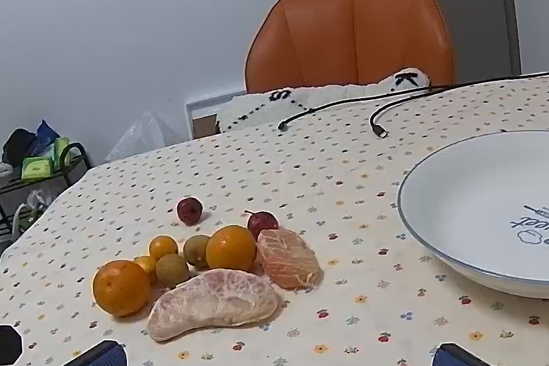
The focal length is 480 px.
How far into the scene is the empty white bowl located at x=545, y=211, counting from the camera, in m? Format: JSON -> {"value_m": 0.319}
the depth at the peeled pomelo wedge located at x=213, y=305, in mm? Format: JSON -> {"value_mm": 314}
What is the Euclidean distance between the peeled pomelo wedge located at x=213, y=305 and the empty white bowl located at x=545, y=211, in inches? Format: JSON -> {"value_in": 9.9}
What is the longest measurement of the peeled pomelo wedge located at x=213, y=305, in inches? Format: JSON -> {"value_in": 3.5}
